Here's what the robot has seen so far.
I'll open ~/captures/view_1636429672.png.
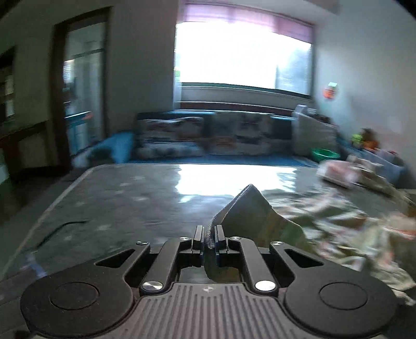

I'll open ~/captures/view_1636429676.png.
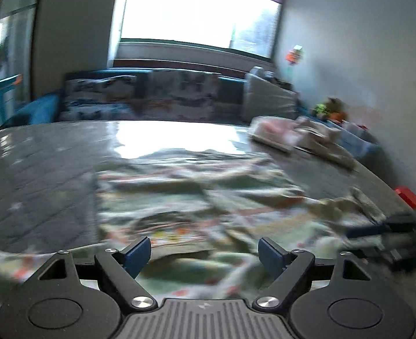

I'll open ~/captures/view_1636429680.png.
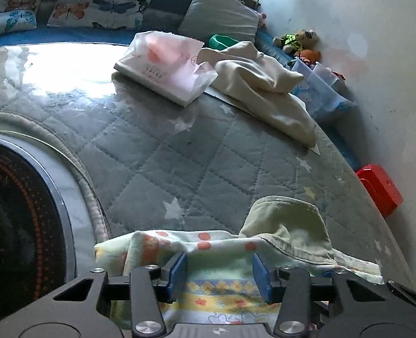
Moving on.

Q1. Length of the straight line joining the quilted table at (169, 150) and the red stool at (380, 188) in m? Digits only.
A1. 1.18

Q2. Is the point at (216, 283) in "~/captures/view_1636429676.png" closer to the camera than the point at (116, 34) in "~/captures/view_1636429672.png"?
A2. Yep

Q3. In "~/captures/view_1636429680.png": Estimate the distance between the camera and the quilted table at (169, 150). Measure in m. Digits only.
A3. 0.25

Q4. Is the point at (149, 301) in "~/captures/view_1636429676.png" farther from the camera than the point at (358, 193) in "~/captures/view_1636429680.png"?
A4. Nope

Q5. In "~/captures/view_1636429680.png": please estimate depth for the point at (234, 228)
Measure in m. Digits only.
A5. 0.22

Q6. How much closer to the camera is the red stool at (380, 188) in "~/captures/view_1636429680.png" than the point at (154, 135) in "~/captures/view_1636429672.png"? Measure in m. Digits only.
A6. 0.70

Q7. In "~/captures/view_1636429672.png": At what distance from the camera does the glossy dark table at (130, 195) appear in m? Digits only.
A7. 0.43

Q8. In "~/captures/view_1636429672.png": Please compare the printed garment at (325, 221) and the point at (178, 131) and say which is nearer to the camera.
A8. printed garment at (325, 221)

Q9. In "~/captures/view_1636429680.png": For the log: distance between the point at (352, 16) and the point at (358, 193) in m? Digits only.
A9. 1.61

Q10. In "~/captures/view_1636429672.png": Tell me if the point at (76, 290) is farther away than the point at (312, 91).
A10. Nope

